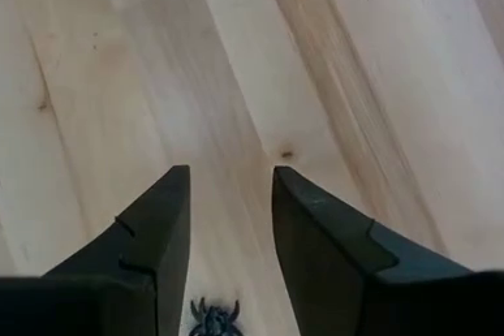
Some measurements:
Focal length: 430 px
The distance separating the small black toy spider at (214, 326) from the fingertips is 0.112 meters.
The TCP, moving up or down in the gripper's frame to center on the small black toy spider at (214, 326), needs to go 0.100 meters down.
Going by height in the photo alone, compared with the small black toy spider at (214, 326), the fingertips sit higher.
